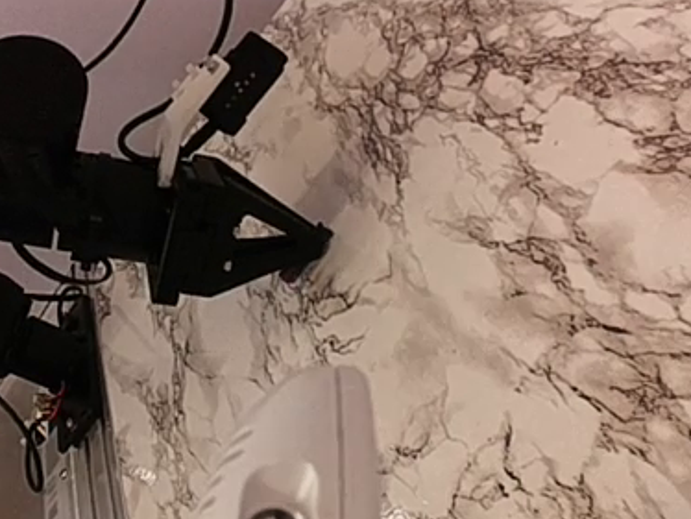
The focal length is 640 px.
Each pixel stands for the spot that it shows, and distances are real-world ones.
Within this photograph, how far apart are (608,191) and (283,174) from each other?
0.269m

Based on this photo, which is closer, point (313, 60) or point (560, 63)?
point (560, 63)

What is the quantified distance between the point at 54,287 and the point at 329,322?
536 mm

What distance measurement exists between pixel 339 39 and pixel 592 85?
0.876 feet

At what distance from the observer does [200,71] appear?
1.021ft

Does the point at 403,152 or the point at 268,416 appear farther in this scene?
the point at 403,152

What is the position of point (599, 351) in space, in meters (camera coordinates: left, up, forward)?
(-0.099, -0.035, 0.233)

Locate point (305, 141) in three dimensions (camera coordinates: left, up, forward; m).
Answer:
(0.029, 0.088, 0.468)

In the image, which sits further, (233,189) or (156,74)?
(156,74)

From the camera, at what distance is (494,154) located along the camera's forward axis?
32.2cm

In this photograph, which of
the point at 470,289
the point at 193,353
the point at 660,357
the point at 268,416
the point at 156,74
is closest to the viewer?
the point at 268,416

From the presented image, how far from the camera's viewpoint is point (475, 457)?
0.251 metres

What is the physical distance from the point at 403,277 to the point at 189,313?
0.216 m

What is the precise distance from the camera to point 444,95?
37.3 cm

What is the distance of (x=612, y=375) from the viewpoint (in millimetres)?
224

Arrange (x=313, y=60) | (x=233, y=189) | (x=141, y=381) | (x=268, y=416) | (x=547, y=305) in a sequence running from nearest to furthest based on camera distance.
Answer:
(x=268, y=416)
(x=547, y=305)
(x=233, y=189)
(x=141, y=381)
(x=313, y=60)

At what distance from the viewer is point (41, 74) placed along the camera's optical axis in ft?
0.803

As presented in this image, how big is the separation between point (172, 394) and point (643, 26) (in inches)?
15.05

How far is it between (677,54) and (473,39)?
14.4 centimetres

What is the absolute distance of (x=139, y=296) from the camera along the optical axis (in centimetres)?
56.3

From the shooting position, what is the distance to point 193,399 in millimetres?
422

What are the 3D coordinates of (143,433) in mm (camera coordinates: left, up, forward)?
(149, -132, 449)

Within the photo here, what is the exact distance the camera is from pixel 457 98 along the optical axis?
361 mm
